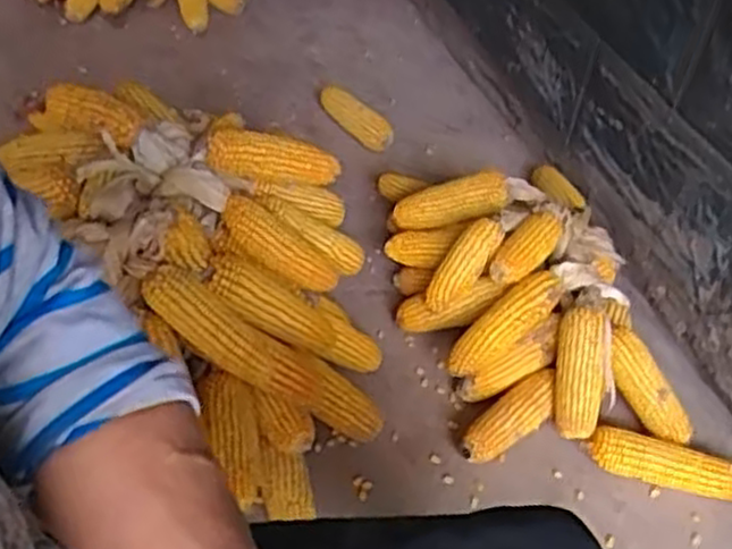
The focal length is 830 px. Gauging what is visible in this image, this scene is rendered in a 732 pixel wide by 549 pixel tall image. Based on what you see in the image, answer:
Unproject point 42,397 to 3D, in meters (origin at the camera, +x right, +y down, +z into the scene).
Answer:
(-0.115, 0.044, 0.301)

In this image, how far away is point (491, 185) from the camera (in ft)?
4.003

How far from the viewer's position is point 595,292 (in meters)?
1.109

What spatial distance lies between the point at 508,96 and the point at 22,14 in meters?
1.018

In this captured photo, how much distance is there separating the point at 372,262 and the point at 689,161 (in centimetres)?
49.0

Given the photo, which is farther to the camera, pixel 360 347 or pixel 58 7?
pixel 58 7

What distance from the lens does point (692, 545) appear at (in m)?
0.992

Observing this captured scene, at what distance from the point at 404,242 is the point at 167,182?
1.317 ft

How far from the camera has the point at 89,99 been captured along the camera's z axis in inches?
39.11

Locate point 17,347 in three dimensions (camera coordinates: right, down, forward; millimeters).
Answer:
(-123, 26, 301)

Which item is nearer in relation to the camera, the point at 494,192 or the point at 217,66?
the point at 494,192

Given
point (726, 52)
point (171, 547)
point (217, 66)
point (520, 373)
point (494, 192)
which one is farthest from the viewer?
point (217, 66)

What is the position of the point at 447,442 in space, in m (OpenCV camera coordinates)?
(0.107, 0.221, 1.083)

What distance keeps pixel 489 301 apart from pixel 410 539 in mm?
724

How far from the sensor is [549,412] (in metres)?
1.083

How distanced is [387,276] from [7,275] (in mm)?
994

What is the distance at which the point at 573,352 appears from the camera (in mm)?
1060

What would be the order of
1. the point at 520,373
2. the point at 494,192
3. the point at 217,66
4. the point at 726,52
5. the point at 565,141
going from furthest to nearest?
the point at 217,66, the point at 565,141, the point at 494,192, the point at 520,373, the point at 726,52

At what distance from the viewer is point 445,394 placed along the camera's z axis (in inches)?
44.46

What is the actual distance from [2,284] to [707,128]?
97.8 cm

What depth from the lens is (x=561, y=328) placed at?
1.087 meters

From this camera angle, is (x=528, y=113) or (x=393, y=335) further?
(x=528, y=113)

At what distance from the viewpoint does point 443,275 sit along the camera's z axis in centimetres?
113.0
